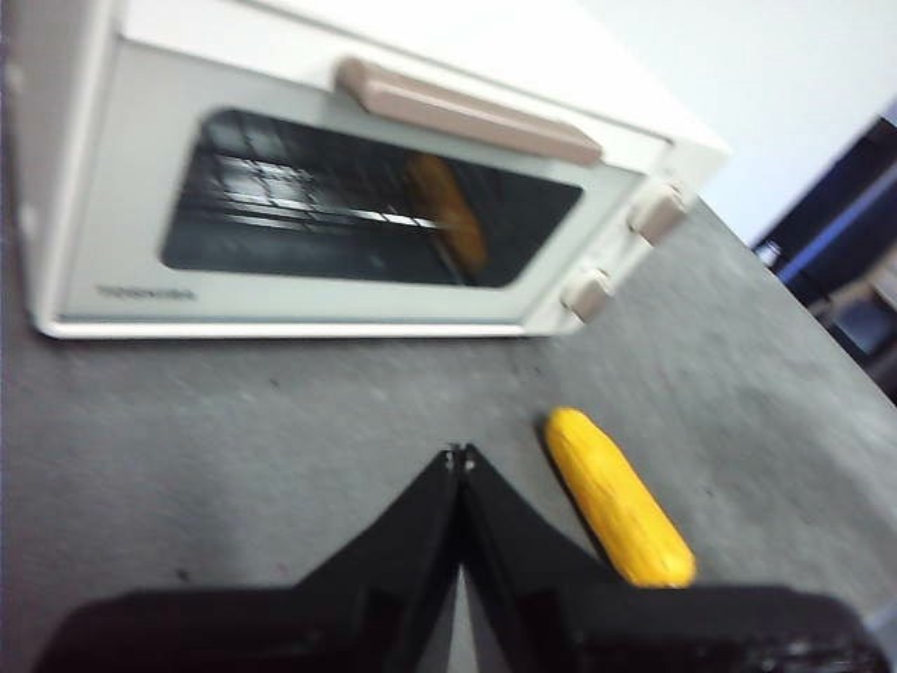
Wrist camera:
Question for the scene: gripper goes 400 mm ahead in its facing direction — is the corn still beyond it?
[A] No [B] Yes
A
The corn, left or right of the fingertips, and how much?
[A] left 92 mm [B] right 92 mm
B
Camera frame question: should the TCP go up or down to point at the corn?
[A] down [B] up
A
